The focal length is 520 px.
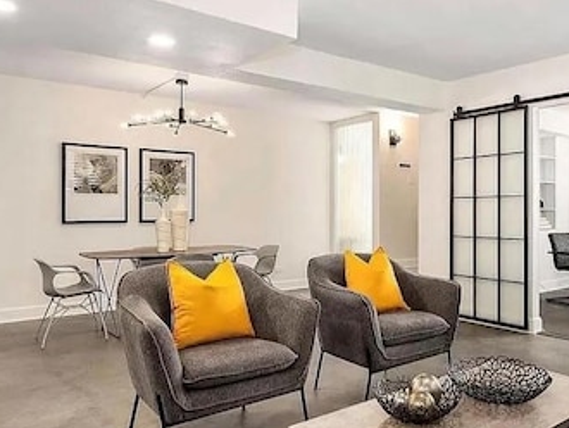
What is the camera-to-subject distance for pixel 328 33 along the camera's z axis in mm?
3957

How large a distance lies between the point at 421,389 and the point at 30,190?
5.00m

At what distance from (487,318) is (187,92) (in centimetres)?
406

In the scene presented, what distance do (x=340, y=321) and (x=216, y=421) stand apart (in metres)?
0.84

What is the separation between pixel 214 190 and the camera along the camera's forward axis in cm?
671

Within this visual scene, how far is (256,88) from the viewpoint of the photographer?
5745 millimetres

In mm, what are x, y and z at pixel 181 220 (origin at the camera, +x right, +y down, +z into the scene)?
(-931, 52, 5239)

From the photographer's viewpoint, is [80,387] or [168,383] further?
[80,387]

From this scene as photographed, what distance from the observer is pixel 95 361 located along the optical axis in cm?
406

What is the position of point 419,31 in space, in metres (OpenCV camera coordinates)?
(1.01, -1.36, 3.74)

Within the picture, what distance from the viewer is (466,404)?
184 centimetres

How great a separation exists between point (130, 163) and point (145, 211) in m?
0.56

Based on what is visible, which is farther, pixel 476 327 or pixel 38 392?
pixel 476 327

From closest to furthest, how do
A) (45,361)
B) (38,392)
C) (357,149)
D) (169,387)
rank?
1. (169,387)
2. (38,392)
3. (45,361)
4. (357,149)

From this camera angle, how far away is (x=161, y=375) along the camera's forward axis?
2.21 meters

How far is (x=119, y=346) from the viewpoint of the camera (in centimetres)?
445

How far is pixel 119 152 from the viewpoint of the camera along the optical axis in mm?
6121

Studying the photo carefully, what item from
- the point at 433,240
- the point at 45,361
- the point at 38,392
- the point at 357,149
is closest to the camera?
the point at 38,392

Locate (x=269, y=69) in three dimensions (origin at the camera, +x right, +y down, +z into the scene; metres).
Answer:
(-0.09, -1.14, 4.20)

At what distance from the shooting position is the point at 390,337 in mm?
2931

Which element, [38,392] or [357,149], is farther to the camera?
[357,149]

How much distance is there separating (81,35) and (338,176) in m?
4.68

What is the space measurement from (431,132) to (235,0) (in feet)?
9.86
